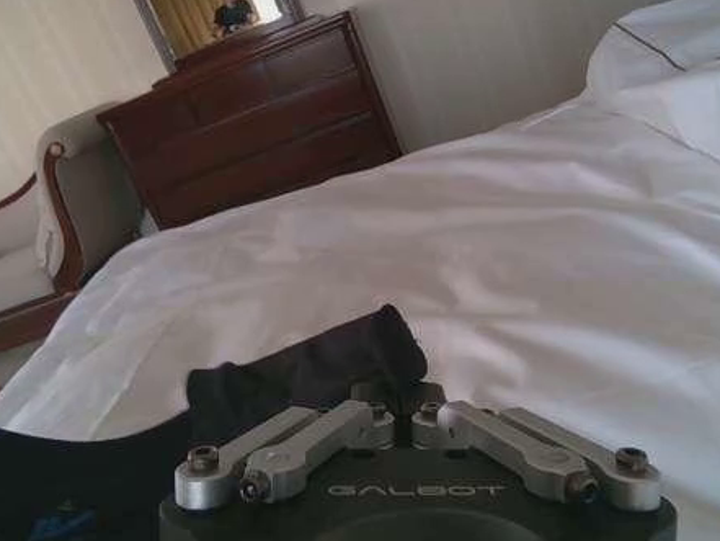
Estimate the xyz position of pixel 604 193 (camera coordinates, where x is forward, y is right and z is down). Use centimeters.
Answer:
(75.5, 29.2, -9.2)

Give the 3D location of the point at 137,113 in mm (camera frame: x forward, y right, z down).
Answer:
(2691, -942, -667)

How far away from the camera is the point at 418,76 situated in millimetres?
3048

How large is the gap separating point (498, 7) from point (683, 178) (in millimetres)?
2480

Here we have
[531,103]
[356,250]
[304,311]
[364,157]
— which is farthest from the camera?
[531,103]

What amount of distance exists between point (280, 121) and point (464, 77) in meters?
0.963

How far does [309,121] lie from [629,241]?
218.9cm

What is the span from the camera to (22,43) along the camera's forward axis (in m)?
3.046

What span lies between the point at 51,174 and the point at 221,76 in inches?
30.92

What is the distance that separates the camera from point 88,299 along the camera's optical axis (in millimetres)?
1164

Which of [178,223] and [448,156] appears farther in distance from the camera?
[178,223]

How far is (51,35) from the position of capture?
119.13 inches

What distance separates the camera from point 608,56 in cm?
97.4

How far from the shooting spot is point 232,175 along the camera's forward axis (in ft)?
9.106

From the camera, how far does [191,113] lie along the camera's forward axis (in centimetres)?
268.4

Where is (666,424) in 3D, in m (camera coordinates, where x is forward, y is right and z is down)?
(0.409, 0.196, 0.098)

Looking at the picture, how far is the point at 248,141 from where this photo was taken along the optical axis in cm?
271.8

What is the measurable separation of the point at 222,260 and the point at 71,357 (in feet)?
0.882

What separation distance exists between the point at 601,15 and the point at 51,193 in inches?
100.05

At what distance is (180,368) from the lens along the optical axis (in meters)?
0.757

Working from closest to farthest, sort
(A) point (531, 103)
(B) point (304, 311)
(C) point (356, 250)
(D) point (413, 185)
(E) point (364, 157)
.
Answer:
(B) point (304, 311)
(C) point (356, 250)
(D) point (413, 185)
(E) point (364, 157)
(A) point (531, 103)

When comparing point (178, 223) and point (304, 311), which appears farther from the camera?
point (178, 223)
